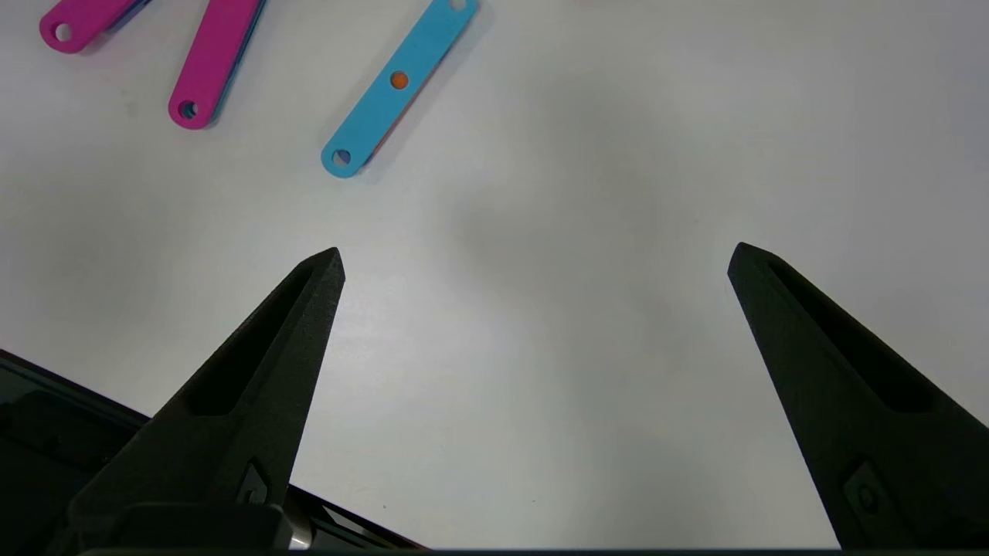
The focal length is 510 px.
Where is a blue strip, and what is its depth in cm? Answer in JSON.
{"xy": [379, 109], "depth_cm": 25.9}
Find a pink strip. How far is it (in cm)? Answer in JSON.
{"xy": [225, 28], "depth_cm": 24.9}
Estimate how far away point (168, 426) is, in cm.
7.6
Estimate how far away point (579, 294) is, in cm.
29.0
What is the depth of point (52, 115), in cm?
25.5
